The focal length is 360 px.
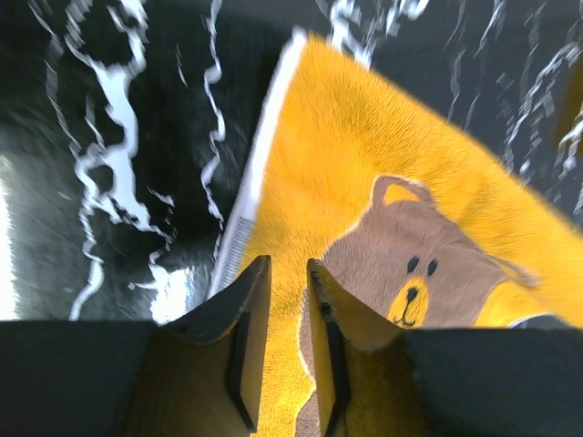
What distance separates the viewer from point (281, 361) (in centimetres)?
19.3

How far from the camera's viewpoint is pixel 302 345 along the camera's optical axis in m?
0.20

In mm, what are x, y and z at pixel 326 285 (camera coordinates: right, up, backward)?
(11, -21, -119)

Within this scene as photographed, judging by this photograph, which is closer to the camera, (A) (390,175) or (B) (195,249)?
(B) (195,249)

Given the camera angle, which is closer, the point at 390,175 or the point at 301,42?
the point at 301,42

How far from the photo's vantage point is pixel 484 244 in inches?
9.51

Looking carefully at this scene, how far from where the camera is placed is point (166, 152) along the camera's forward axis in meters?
0.14

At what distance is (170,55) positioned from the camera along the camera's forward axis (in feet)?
0.45

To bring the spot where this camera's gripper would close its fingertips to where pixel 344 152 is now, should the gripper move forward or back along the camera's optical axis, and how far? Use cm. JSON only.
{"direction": "forward", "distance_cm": 2.6}

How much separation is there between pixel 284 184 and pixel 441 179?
100 mm

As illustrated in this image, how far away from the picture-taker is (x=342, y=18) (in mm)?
162

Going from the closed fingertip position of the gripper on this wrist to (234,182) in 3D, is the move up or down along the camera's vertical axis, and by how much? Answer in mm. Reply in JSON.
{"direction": "up", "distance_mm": 37}

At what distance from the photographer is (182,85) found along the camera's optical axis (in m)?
0.14

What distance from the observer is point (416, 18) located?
179mm

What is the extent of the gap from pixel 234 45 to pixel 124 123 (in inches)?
2.13

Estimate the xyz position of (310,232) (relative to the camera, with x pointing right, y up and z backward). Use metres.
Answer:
(0.009, -0.005, -0.178)

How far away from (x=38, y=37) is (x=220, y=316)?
0.11m

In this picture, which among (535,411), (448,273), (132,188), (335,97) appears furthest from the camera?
(448,273)

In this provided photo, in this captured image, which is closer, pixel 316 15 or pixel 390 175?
pixel 316 15

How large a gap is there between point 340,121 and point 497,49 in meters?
0.12

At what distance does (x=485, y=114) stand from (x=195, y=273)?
197 mm

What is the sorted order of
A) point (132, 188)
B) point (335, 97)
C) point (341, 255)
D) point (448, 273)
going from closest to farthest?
1. point (132, 188)
2. point (335, 97)
3. point (341, 255)
4. point (448, 273)

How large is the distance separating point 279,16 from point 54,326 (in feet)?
0.50

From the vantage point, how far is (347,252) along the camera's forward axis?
0.19 metres

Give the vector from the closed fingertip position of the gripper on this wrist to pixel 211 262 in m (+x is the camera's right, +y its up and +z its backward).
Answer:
(-0.036, 0.000, -0.018)

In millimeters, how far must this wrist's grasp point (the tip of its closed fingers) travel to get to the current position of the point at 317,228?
37

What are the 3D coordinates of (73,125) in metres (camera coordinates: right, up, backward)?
(-0.080, 0.035, -0.128)
